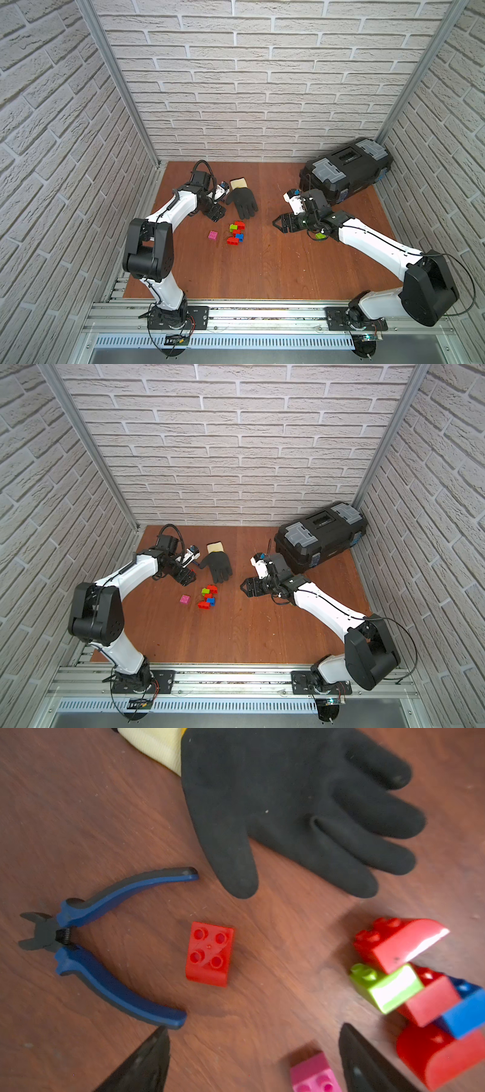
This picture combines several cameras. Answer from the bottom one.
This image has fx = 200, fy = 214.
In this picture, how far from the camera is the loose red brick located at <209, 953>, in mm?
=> 155 millimeters
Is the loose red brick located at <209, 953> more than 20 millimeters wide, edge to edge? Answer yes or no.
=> yes
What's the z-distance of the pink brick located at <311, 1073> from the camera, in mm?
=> 157 millimeters
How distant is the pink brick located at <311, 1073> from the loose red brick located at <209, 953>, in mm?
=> 117 millimeters
